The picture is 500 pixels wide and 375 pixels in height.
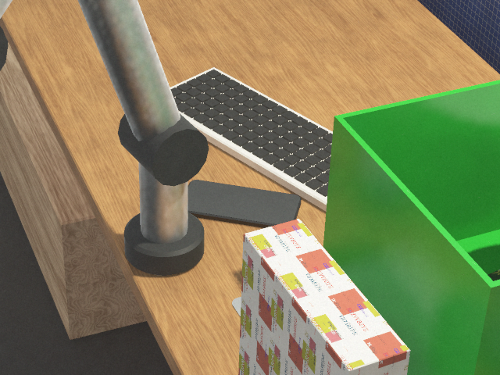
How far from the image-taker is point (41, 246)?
102.83 inches

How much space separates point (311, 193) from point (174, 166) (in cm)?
25.7

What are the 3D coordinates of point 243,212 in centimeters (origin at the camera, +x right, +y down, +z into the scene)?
(-0.8, 3.0, 147.7)

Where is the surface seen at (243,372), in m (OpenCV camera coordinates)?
(-0.006, 0.165, 1.070)

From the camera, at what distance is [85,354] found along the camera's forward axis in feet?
8.140

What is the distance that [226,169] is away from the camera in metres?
1.566

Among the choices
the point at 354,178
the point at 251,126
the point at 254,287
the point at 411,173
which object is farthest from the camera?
the point at 251,126

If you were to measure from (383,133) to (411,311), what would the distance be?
0.689ft

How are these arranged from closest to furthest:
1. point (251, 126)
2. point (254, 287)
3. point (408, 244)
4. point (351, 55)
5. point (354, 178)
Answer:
point (254, 287)
point (408, 244)
point (354, 178)
point (251, 126)
point (351, 55)

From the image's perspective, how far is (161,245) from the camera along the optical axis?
1.376 meters

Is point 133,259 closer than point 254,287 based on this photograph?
No

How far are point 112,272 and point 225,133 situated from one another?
91.5 centimetres

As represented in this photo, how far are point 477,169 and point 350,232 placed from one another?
0.201 m

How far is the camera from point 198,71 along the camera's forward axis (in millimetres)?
1768

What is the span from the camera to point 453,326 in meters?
1.124

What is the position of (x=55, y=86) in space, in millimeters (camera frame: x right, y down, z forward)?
(-280, -146, 1721)

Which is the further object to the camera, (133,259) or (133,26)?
(133,259)

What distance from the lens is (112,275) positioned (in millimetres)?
2454

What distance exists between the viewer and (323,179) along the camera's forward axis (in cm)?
152.5

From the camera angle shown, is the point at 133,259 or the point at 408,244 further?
the point at 133,259

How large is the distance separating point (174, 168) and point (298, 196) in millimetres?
250

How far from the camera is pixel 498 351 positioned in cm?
110.3

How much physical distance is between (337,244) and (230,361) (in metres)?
0.179
